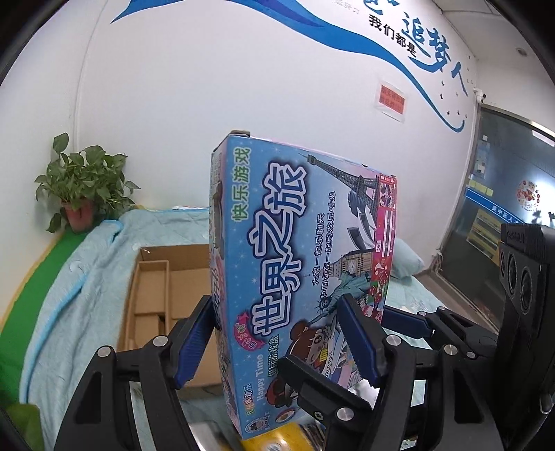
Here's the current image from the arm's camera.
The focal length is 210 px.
<question>Tell me how far it is between pixel <153, 380> and the open cardboard box located at <163, 288>. [centimeters]
If it isn't there, say "skip".</question>
<answer>49.7 cm</answer>
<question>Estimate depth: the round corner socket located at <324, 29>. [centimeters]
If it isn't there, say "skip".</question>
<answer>skip</answer>
